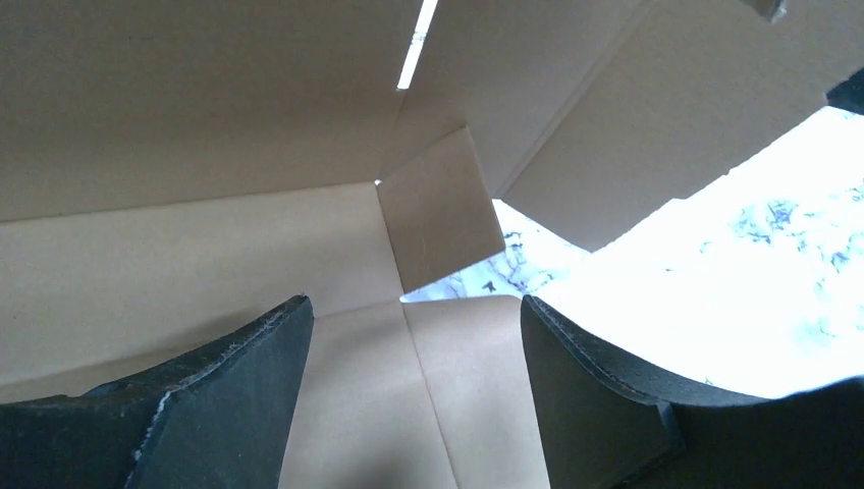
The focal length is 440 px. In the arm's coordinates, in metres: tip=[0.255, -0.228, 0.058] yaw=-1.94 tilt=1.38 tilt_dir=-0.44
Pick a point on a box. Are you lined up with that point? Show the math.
Box: pixel (208, 122)
Where the gripper would land if lowered straight down: (382, 343)
Gap right in the image ≈ -0.075 m
Gap up in the image ≈ 0.053 m
Image right, in the arm's axes = (cos(yaw), sin(yaw)) = (cos(-1.94), sin(-1.94)) = (-0.361, -0.933)
Image up, in the arm's axes = (-sin(yaw), cos(yaw)) = (0.933, -0.361)
Move = gap right × image right + gap up × image up = -0.075 × (-0.361, -0.933) + 0.053 × (0.933, -0.361) = (0.077, 0.051) m
New position = tip + move = (0.255, -0.228) + (0.077, 0.051) = (0.332, -0.177) m
Distance to move = √(0.077² + 0.051²) = 0.092 m
Lined up (within 0.02 m)? 0.092 ≥ 0.02, so no
